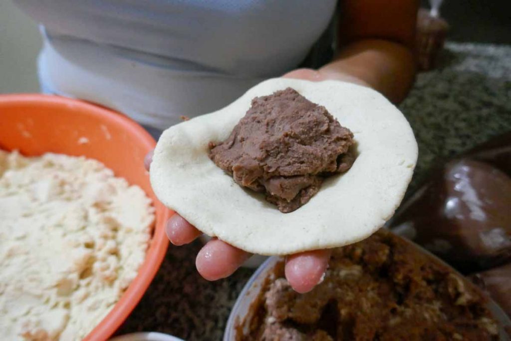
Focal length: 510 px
range the round masa dough disc @ (326, 209) to the refried bean filling @ (284, 149)	3.8 centimeters
the refried bean filling @ (284, 149) observed depth	27.0 centimeters
the refried bean filling @ (284, 149) aperture needed	7.7 centimeters
the round masa dough disc @ (326, 209) overall length	13.8 centimeters
the round masa dough disc @ (326, 209) camera distance	26.0 centimeters
